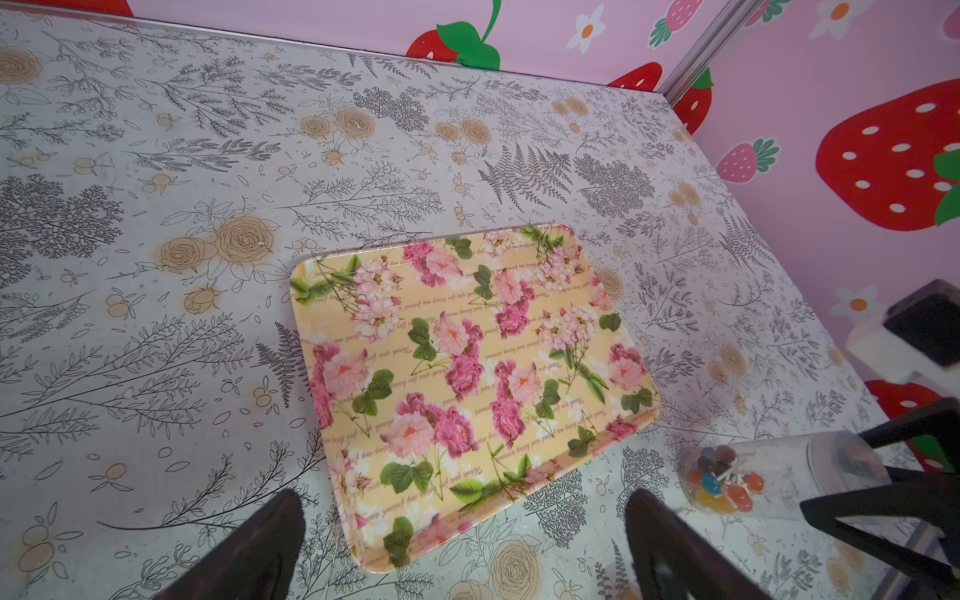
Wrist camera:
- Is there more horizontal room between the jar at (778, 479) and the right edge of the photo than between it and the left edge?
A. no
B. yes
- A
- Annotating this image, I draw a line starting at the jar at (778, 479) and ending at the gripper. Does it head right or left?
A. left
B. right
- A
